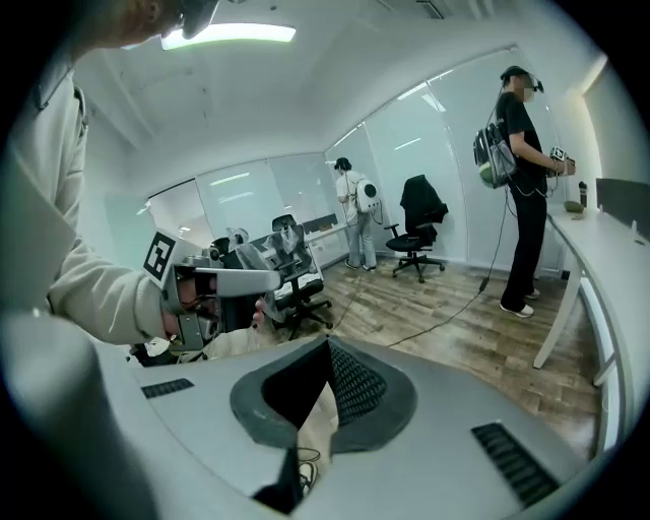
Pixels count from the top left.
In three-dimensional space, how far apart are the spot at pixel (364,266) and the spot at pixel (325,117)? Give it in metres. Round it. Use a full sentence.
The Euclidean distance from the spot at pixel (364,266) to the spot at pixel (325,117) measures 2.9 metres.

From the camera, how far is the spot at pixel (382,150)? Give it in metres. Round it. Use a full sentence.
The spot at pixel (382,150) is at a depth of 1.9 metres.

is the spot at pixel (364,266) nearer to camera compared to the spot at pixel (399,203)
True or false?
false

As seen in the photo, which lies farther from the camera: the spot at pixel (454,165) or the spot at pixel (359,146)? Use a full sentence.
Seen from the camera, of the spot at pixel (454,165) and the spot at pixel (359,146) the further one is the spot at pixel (359,146).

